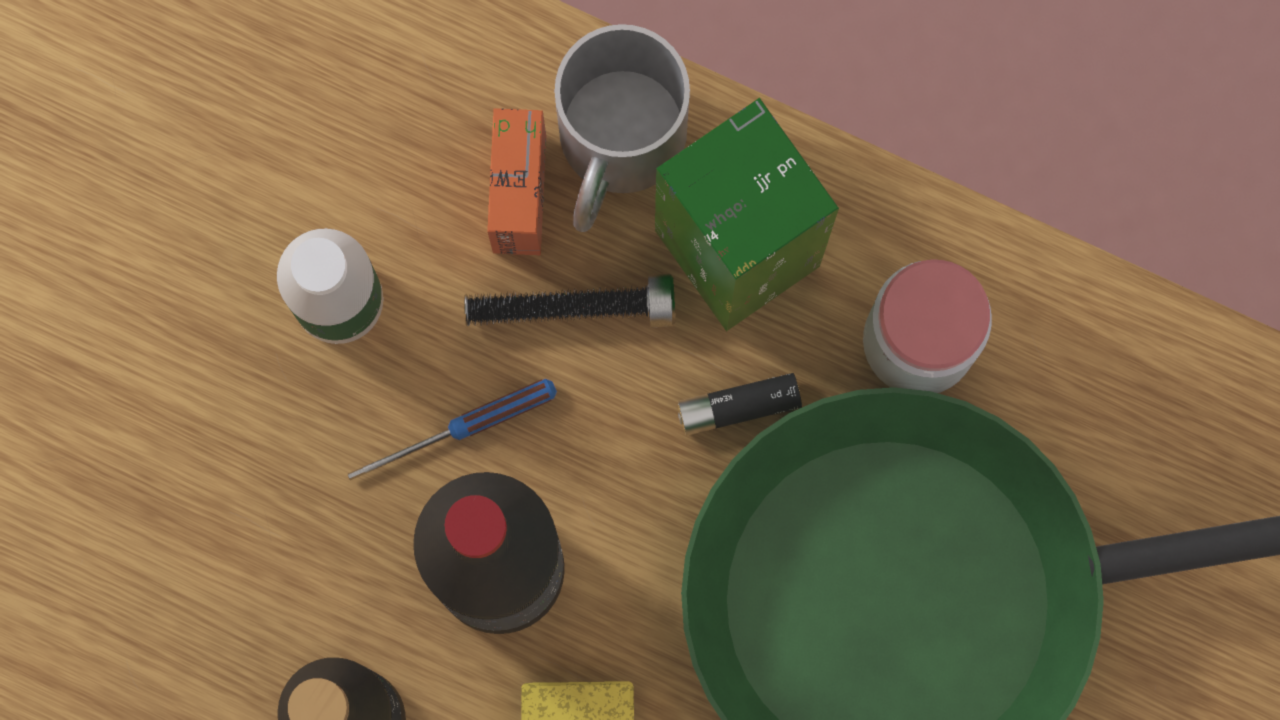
From the camera, how far is the jar near column 927, row 326?
A. 1.91 meters
B. 3.16 meters
=> A.
Is the separation between the box near column 743, row 214 and the camera under 4 meters?
A. No
B. Yes
=> B.
how far point column 734, row 598 from the box near column 743, row 214
A. 0.15 meters
B. 0.09 meters
C. 0.27 meters
D. 0.05 meters
=> C.
Estimate depth: the battery near column 739, row 404.
A. 2.00 meters
B. 3.14 meters
=> A.
camera to the screwdriver near column 477, row 420 distance pls
A. 1.28 meters
B. 0.81 meters
C. 2.00 meters
=> C.
Point column 1089, row 101 closer than point column 900, row 594?
A. Yes
B. No
=> B.
